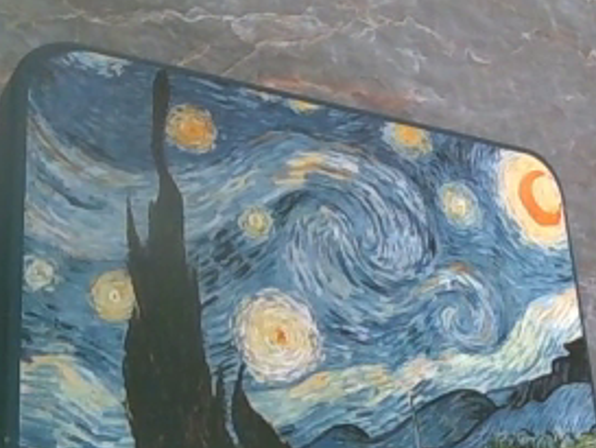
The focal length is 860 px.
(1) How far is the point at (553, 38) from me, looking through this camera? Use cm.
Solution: It's roughly 43.7 cm from the lens.
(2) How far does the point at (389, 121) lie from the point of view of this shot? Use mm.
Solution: About 253 mm from the camera.
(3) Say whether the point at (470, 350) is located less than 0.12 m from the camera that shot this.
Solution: no
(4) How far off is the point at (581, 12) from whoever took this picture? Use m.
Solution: 0.459 m, roughly.
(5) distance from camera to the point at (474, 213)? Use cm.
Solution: Somewhere near 25.8 cm.
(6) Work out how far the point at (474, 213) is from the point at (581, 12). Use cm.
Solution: Approximately 25.2 cm.
